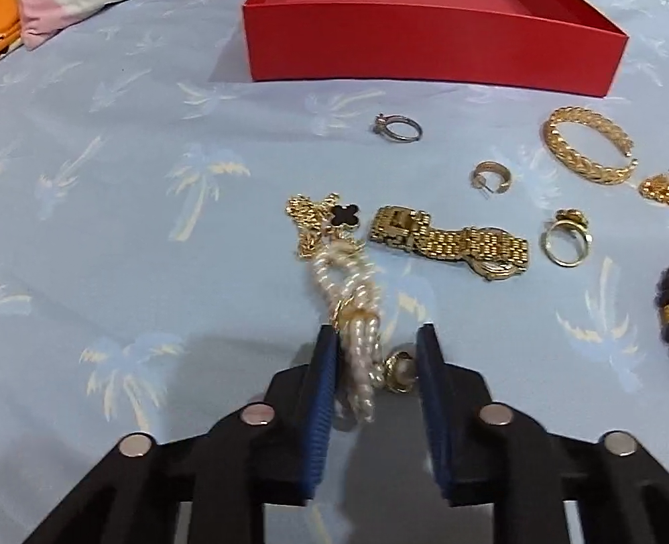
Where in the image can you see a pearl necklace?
(352, 304)

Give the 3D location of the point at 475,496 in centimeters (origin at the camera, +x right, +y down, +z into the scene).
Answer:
(2.5, 4.4, 6.7)

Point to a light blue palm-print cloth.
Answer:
(41, 230)

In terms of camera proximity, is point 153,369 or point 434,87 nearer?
point 153,369

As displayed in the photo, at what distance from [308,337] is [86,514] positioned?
0.301ft

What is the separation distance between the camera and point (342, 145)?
19.0 cm

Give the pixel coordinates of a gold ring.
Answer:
[565,240]

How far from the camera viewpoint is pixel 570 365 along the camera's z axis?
0.405 ft

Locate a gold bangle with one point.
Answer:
(590, 146)

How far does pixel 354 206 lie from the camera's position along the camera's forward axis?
164 millimetres

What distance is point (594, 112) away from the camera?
0.211m

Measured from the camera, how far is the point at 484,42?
0.654ft

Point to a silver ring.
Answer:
[397, 127]

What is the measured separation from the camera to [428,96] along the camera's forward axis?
215 millimetres

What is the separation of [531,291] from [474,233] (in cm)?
3.1

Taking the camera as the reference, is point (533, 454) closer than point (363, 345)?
Yes

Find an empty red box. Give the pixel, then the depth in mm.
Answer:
[430,49], 206 mm

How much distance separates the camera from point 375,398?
4.83 inches

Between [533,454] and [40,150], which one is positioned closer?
[533,454]

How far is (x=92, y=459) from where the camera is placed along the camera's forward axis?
0.110m

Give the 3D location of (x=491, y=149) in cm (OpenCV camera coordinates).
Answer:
(7.7, -6.0, 18.7)

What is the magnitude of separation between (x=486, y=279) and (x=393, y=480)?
8.0cm

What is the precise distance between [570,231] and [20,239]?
26.0 centimetres
